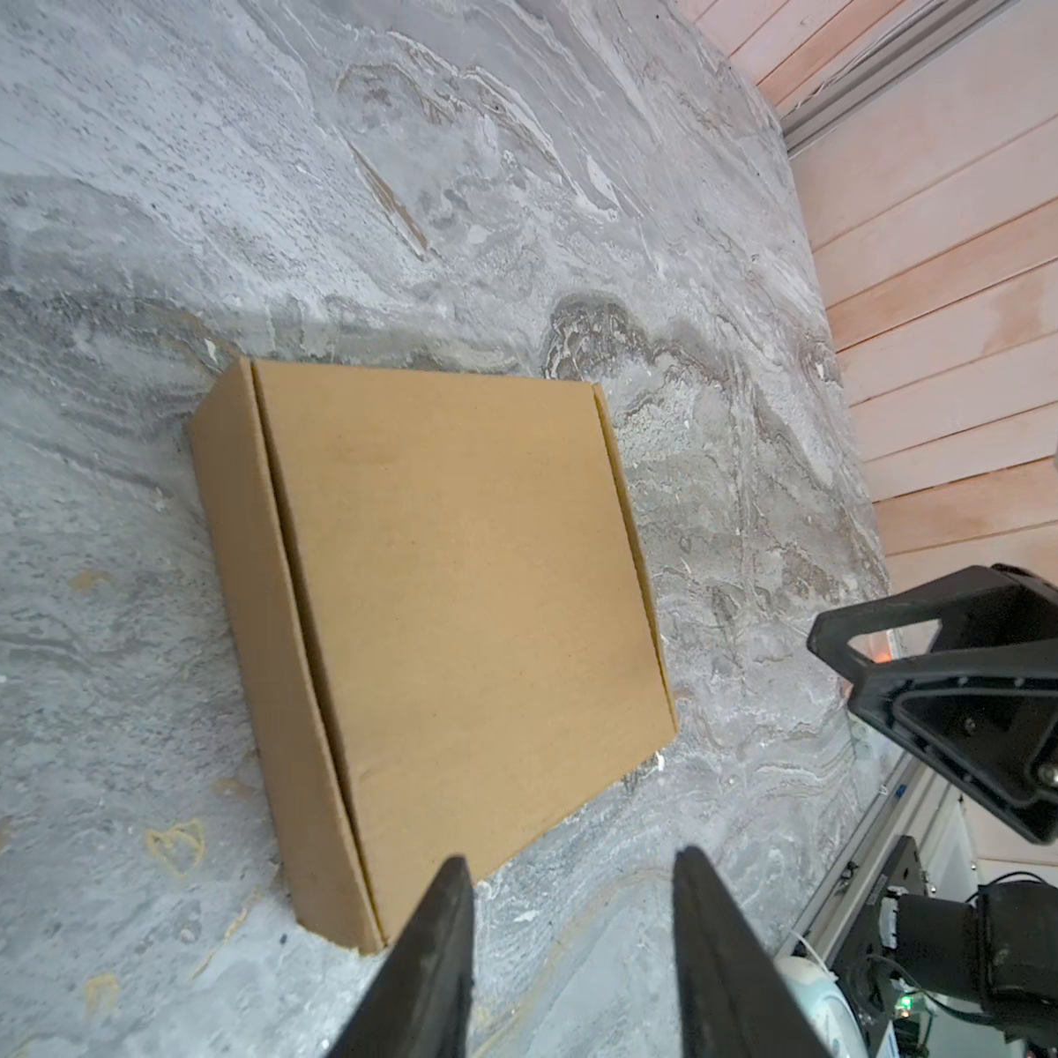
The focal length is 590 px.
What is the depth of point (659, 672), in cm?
25.3
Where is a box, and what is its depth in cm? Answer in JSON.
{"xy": [434, 578], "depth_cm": 17.7}
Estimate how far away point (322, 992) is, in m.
0.19
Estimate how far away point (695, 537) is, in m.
0.39
